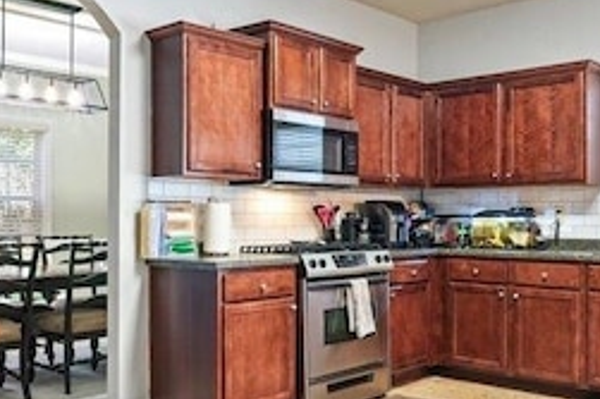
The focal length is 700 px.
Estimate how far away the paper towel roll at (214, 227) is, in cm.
419.1
